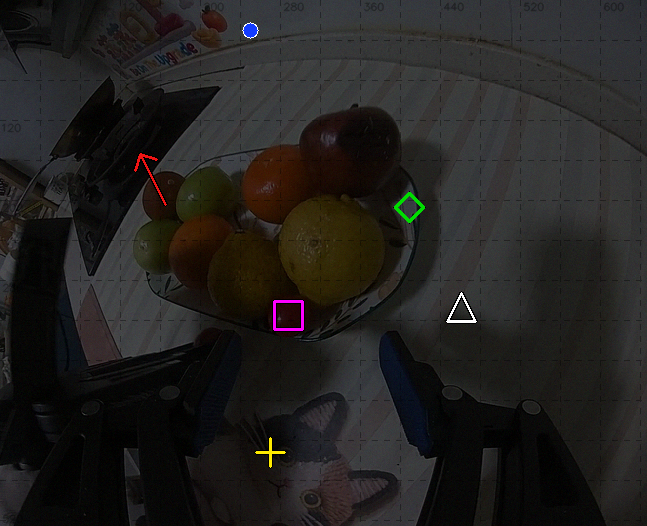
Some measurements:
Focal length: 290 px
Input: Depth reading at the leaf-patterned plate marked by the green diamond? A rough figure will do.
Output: 182mm.
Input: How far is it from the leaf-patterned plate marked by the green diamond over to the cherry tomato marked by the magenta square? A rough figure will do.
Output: 104mm.
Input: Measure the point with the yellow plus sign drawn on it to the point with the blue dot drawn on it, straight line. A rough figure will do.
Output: 549mm.
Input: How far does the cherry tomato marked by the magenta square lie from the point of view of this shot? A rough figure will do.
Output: 166mm.
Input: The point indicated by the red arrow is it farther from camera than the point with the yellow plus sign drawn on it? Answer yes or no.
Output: Yes.
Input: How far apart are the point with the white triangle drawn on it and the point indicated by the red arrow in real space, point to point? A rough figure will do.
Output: 559mm.
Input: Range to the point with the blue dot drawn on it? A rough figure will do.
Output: 341mm.
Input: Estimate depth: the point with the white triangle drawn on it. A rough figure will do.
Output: 172mm.
